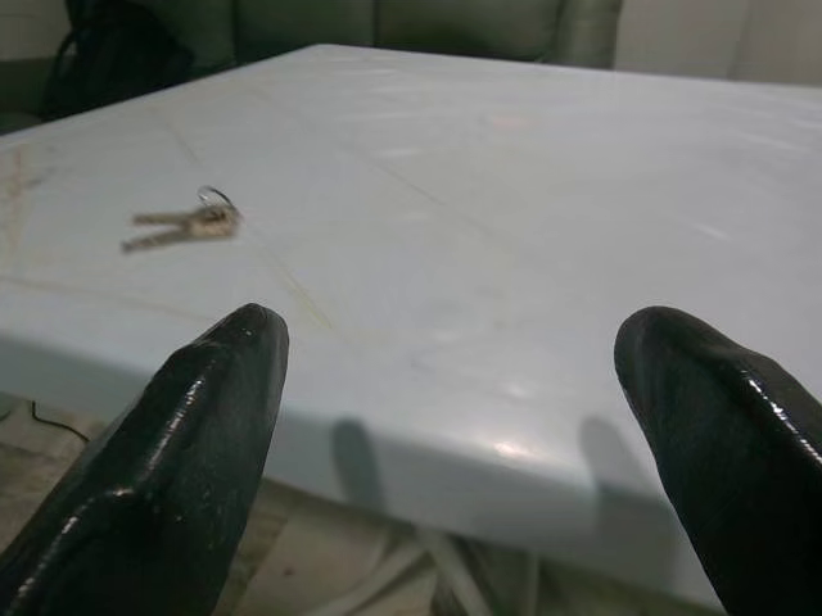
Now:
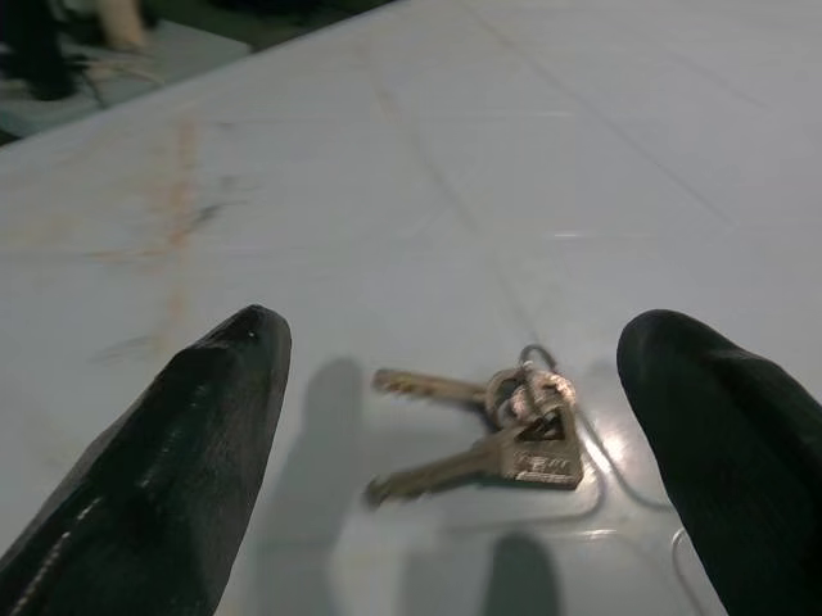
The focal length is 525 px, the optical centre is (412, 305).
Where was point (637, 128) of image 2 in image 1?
[329, 129]
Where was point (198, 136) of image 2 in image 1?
[29, 154]
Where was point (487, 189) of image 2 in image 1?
[222, 159]
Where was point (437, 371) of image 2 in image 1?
[169, 216]
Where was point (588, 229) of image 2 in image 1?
[277, 167]
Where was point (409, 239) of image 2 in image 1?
[166, 180]
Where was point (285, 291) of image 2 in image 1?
[87, 203]
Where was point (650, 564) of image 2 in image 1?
[255, 249]
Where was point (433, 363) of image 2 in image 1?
[168, 214]
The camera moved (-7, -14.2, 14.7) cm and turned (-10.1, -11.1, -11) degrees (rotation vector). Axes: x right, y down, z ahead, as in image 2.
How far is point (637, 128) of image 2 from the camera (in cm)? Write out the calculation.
Same point in image 1: (329, 129)
Lens distortion: small
Corrected for the turn = (329, 129) rotated by (10.1, 11.1, 11) degrees = (476, 16)
Parallax in x = 476 - 637 = -161 px
Pixels from centre = 476 - 412 = 64 px
Depth = (focal length * move right - pixels from centre * move ahead) / parallax = (525 * (-7) - 64 * 14.7) / (-161) = (-3675 - 940.8) / (-161) = -4615.8 / (-161) = 28.7 cm
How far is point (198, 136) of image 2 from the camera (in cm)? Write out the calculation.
Same point in image 1: (29, 154)
Lens distortion: small
Corrected for the turn = (29, 154) rotated by (10.1, 11.1, 11) degrees = (186, 10)
Parallax in y = 10 - 136 = -126 px
Pixels from centre = 10 - 305 = -295 px
Depth = (focal length * move down - pixels from centre * move ahead) / parallax = (525 * (-14.2) - (-295) * 14.7) / (-126) = (-7455 - (-4336.5)) / (-126) = -3118.5 / (-126) = 24.8 cm
